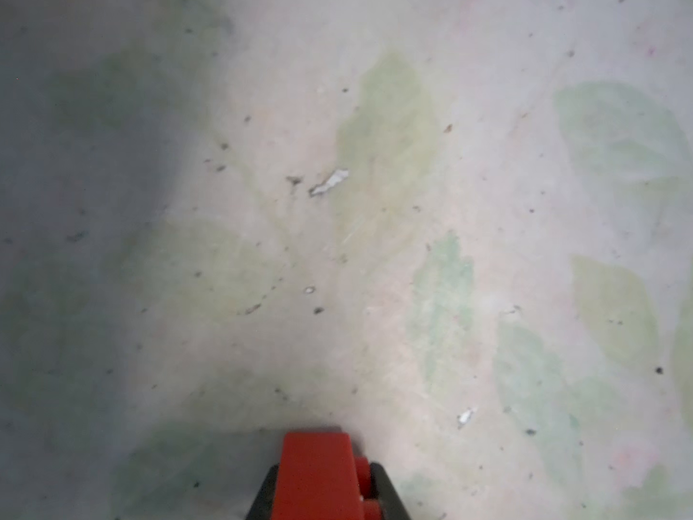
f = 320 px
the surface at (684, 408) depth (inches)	4.5
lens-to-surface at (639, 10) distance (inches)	4.0
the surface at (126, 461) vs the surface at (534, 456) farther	surface at (534, 456)
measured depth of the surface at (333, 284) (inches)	3.6
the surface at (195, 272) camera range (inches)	3.3
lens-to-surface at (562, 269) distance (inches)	4.1
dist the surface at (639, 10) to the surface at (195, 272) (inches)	5.5
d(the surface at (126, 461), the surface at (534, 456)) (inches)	4.9
